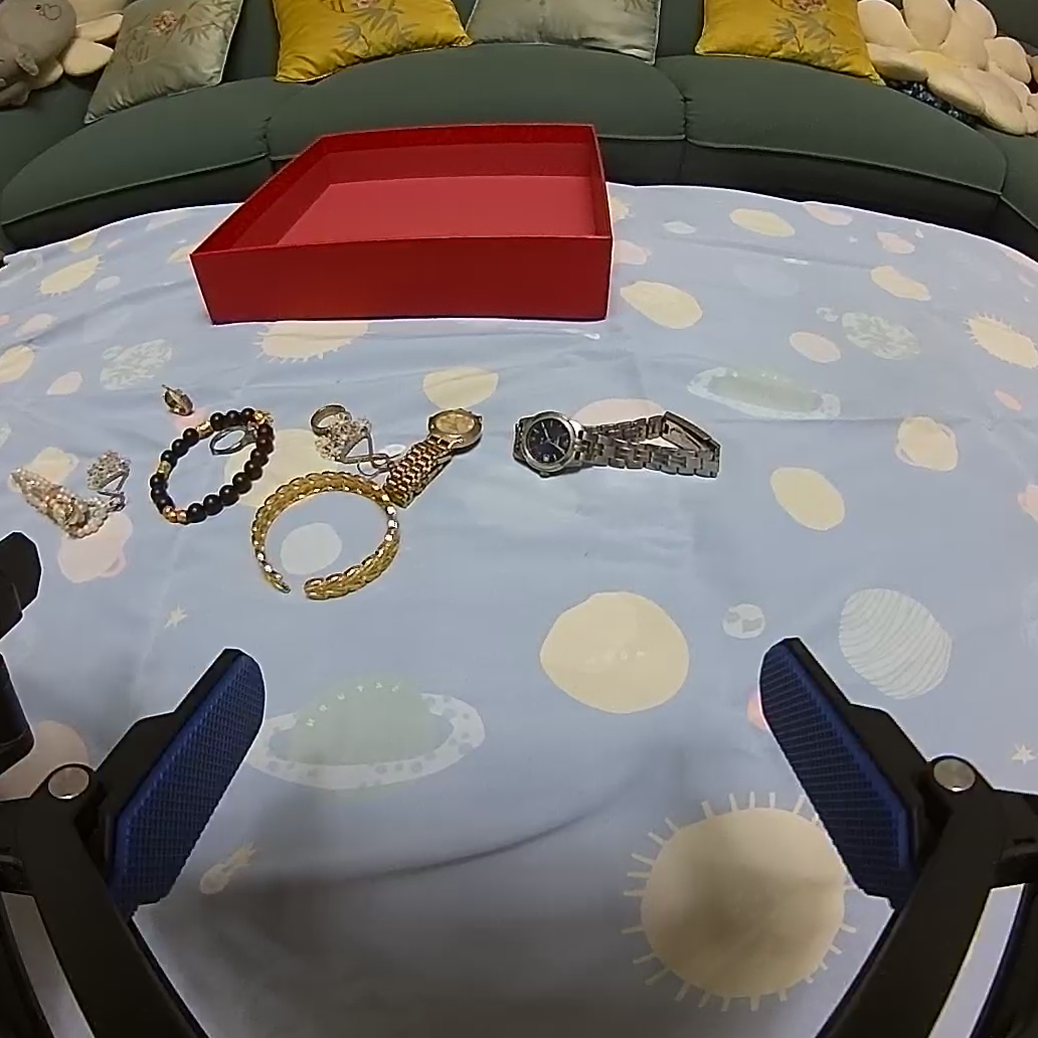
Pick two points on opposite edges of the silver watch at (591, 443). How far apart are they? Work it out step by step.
Physical size ≈ 8.9 cm
Edge pixels: (513, 443), (719, 445)
Size in pixels = √((719 - 513)² + (445 - 443)²) = 206 px
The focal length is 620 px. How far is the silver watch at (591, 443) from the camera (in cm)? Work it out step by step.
Distance = focal length × physical size / size in pixels = 620 × 8.9 / 206 = 26.8 cm
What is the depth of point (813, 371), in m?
0.294
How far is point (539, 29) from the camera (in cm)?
109.3
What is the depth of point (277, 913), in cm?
13.3
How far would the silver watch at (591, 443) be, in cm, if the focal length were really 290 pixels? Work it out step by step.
Distance = focal length × physical size / size in pixels = 290 × 8.9 / 206 = 12.5 cm
